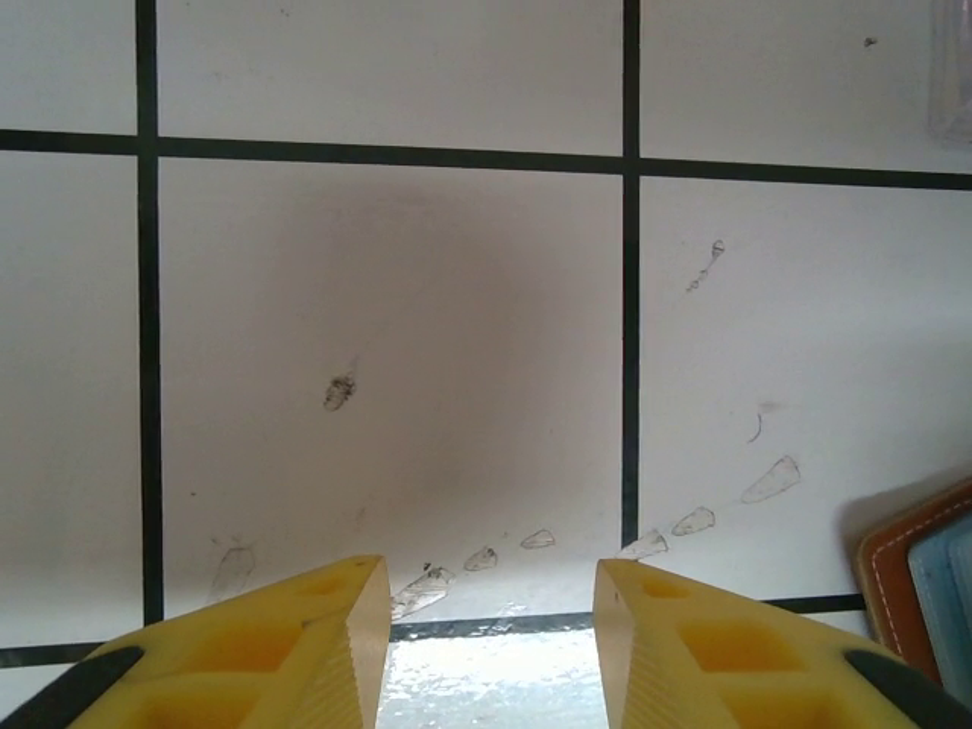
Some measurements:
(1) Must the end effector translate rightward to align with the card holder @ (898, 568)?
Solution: Yep.
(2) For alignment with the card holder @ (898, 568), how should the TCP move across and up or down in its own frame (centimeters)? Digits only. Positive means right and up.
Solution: [9.1, -2.7]
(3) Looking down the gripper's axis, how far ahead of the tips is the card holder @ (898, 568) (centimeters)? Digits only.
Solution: 3.1
